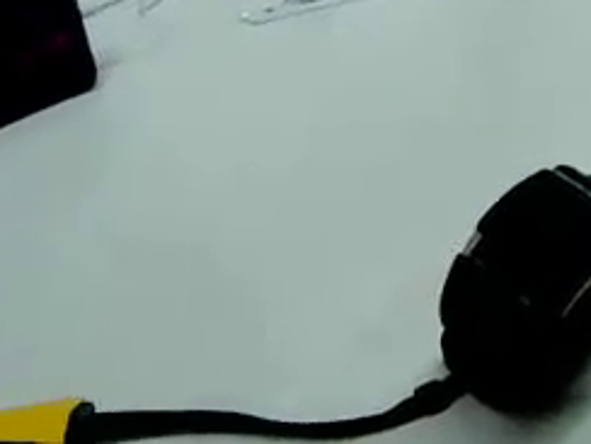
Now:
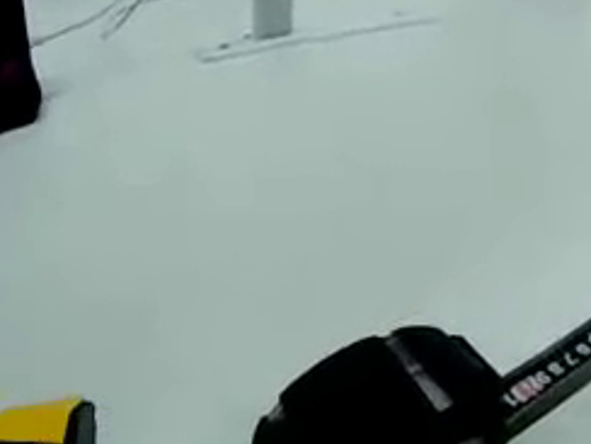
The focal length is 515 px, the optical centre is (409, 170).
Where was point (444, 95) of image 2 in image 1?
[484, 40]
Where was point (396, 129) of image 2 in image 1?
[450, 68]
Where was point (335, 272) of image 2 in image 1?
[434, 181]
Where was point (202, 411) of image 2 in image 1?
[342, 307]
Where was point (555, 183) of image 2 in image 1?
out of view
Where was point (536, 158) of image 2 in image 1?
[578, 85]
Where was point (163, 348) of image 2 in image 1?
[289, 260]
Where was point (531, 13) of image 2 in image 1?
out of view
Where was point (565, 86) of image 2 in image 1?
[587, 28]
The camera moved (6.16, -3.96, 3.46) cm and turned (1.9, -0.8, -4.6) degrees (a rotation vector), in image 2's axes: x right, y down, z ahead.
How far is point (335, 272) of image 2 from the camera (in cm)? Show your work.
Match in image 1: (434, 181)
Lens distortion: small
Without the rotation = (434, 181) rotated by (-1.9, 0.8, 4.6) degrees = (440, 200)
Parallax in x = 440 - 335 = 105 px
Pixels from centre = 440 - 409 = 31 px
Depth = (focal length * move right - pixels from centre * move ahead) / parallax = (515 * 6.16 - 31 * 3.46) / 105 = (3172.4 - 107.26) / 105 = 3065.14 / 105 = 29.2 cm
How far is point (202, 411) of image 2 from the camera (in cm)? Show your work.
Match in image 1: (342, 307)
Lens distortion: too large to triangulate
Estimated depth ~ 20.6 cm
